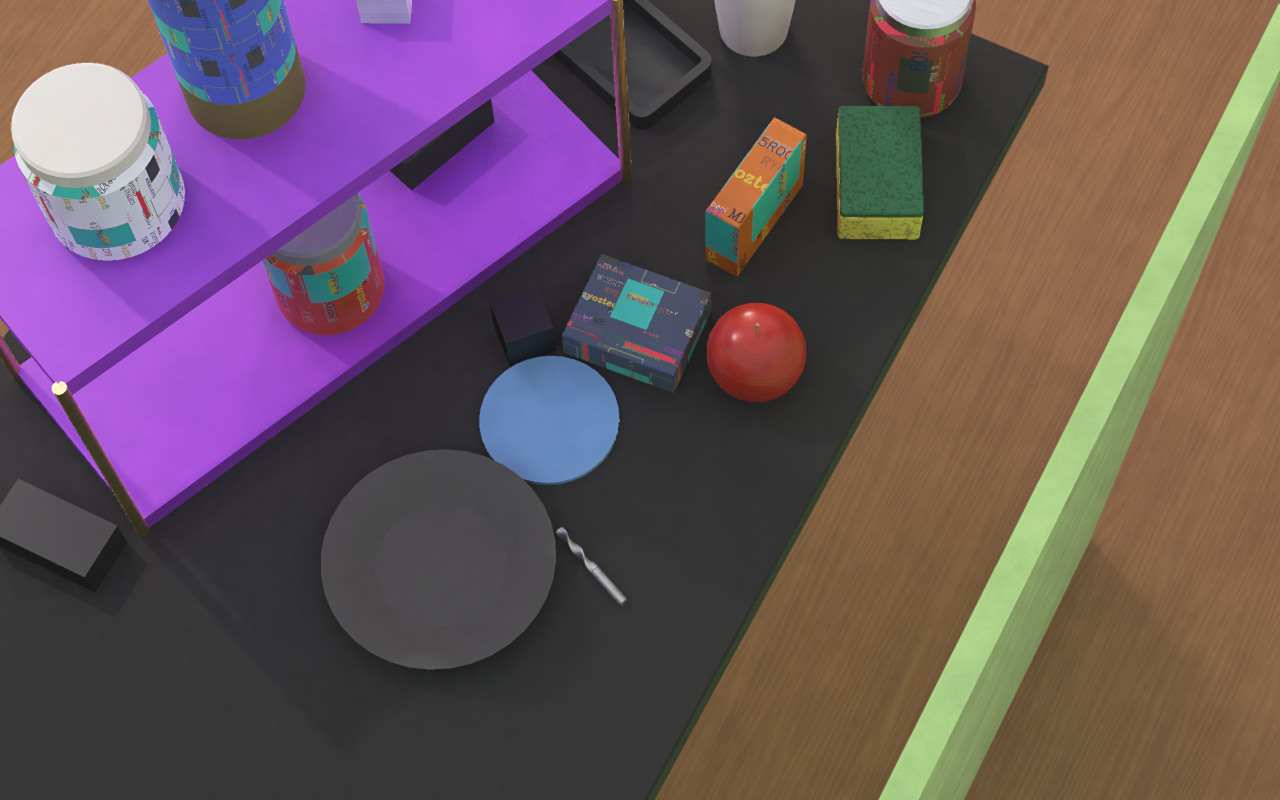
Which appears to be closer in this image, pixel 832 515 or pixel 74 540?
pixel 74 540

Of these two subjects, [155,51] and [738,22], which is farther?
[155,51]

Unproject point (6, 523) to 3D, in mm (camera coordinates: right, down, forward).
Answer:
(-424, 83, 1520)

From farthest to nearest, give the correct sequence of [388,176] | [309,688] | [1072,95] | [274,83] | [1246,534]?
[1072,95]
[1246,534]
[388,176]
[309,688]
[274,83]

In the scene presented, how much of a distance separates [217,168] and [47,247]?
0.114 meters

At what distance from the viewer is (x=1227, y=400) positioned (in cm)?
243.0

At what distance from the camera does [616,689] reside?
1.490 meters

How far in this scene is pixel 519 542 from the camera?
5.008 feet

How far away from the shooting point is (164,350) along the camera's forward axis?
5.211 ft

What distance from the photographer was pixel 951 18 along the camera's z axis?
5.153 feet

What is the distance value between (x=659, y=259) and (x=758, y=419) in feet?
0.474

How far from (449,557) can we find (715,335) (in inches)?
9.23

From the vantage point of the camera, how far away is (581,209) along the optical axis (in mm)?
1646

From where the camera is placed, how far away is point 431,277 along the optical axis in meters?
1.608

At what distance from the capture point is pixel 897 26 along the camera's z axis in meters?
1.579

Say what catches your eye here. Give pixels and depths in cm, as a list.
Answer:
- jar [97, 161]: 129.4 cm
- coaster [549, 420]: 157.1 cm

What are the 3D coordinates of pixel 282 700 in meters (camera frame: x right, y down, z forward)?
(-0.235, 0.198, 1.493)

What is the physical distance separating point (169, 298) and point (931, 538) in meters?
1.180
